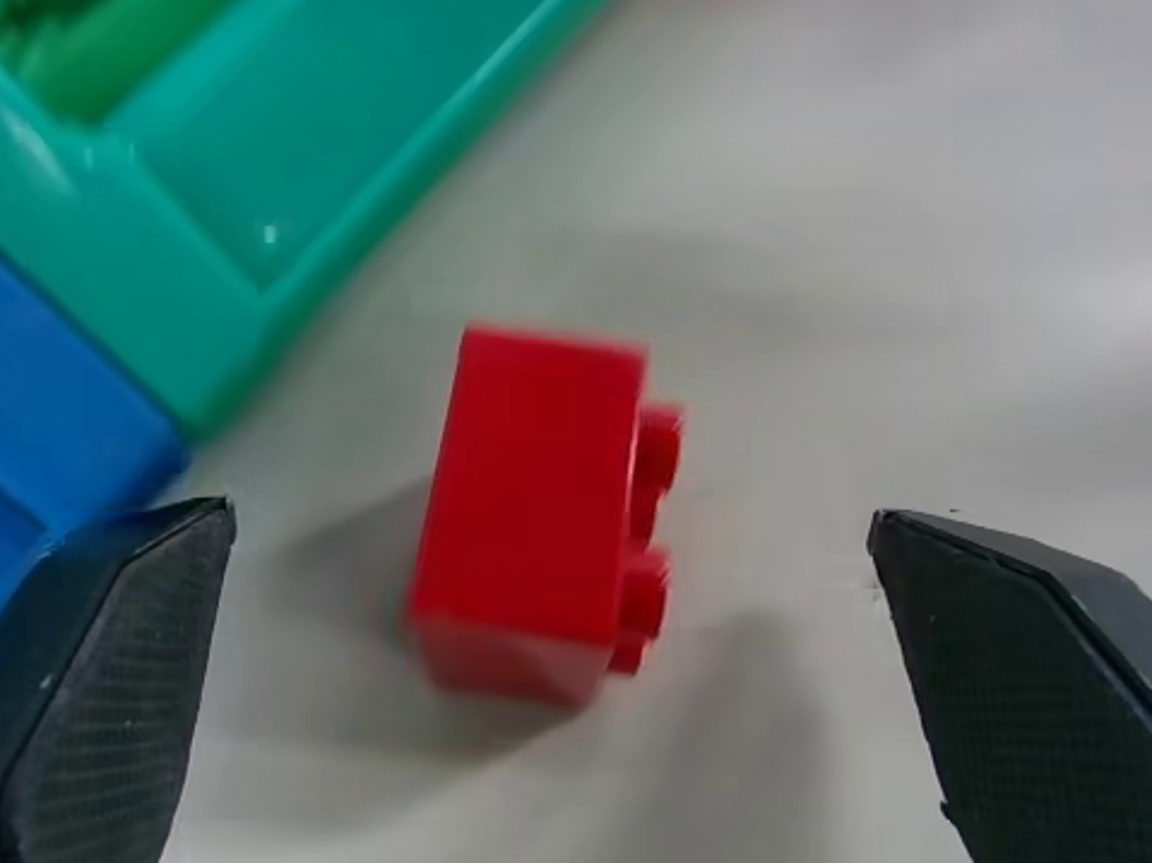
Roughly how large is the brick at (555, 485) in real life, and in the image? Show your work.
Actual size ≈ 4.1 cm
Opposite edges: (520, 697), (580, 339)
Size in pixels = √((580 - 520)² + (697 - 339)²) = 363 px
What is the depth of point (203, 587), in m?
0.094
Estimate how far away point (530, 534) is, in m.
0.092
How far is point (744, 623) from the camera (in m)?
0.111
